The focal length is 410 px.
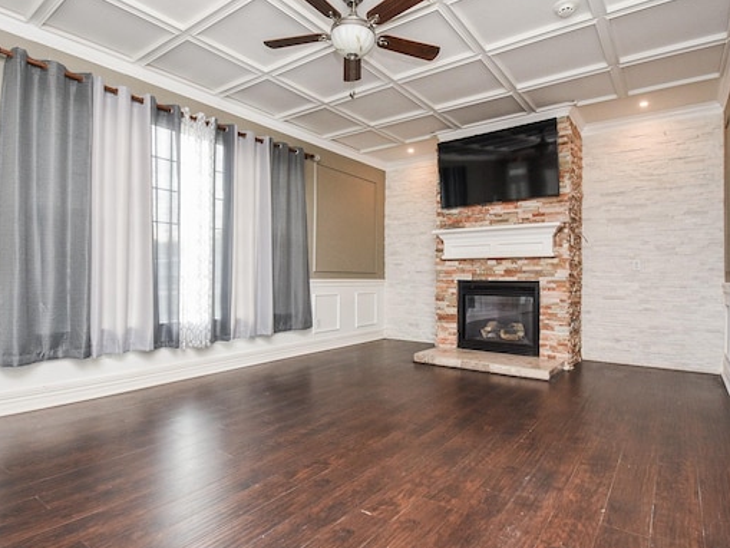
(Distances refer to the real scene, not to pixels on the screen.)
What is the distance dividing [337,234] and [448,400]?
3163 millimetres

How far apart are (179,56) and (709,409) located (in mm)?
5005

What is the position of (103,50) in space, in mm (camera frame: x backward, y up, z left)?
(-3433, 1809, 2113)

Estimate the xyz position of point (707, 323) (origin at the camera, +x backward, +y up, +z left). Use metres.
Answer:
(-4.14, -0.51, -3.53)

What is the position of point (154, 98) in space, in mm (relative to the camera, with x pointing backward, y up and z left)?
(-3701, 1544, 1848)

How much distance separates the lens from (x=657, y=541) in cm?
148

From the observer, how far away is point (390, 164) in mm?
6653

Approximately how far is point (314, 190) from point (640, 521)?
185 inches

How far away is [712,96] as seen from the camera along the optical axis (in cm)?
401

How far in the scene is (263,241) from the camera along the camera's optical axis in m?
4.63

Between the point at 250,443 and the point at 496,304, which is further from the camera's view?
the point at 496,304

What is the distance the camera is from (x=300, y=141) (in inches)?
207

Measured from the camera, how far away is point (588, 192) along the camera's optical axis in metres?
4.85

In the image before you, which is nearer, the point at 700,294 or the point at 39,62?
the point at 39,62

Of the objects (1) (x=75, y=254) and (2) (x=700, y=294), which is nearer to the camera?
(1) (x=75, y=254)

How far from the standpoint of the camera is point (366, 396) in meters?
3.39

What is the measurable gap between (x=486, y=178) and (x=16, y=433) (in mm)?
4778

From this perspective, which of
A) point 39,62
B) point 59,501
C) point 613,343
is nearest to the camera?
point 59,501

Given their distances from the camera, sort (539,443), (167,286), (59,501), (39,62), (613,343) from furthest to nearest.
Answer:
(613,343) → (167,286) → (39,62) → (539,443) → (59,501)

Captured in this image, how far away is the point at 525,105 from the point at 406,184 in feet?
8.02

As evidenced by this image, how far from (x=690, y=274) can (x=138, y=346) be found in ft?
17.7

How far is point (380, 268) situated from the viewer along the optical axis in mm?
6587

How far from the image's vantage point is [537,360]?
4387 millimetres
